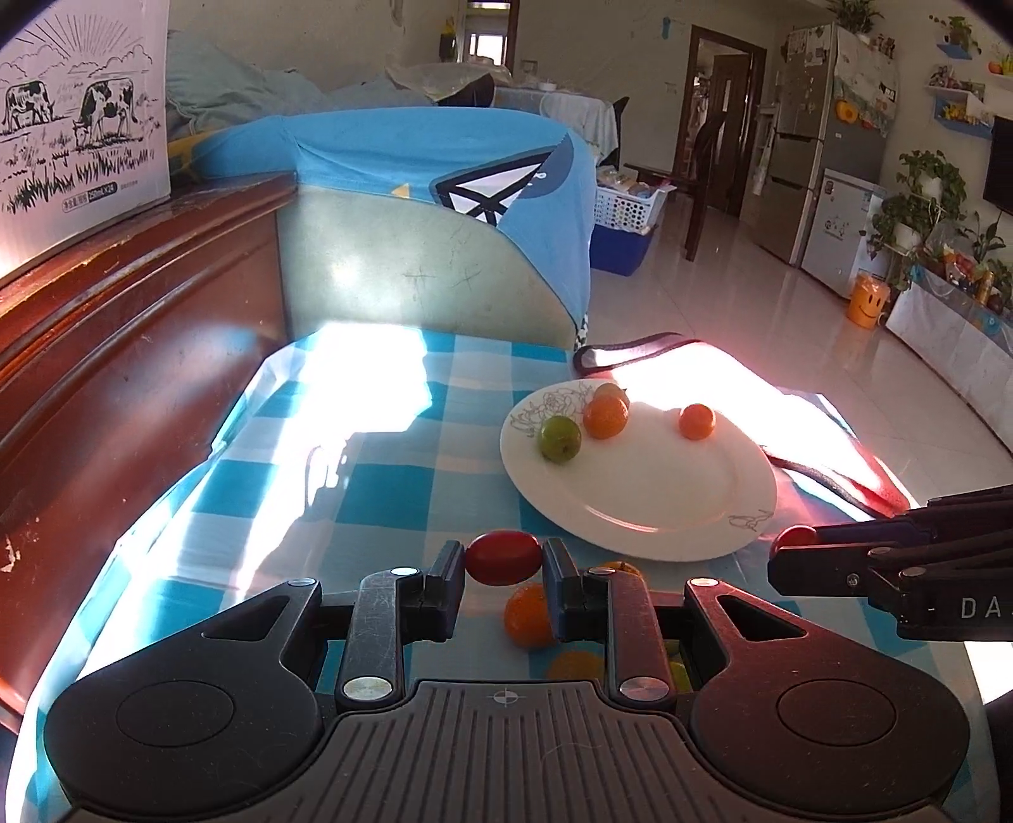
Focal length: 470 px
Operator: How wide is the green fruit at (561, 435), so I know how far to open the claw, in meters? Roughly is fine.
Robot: Looks like 0.03 meters.
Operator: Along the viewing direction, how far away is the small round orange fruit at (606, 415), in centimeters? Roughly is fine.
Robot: Maybe 34 centimeters.
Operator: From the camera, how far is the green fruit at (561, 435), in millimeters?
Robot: Its depth is about 312 millimeters.
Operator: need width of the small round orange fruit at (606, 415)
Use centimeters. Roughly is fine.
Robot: That'd be about 3 centimeters.
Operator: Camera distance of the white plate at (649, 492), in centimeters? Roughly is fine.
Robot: About 30 centimeters from the camera.
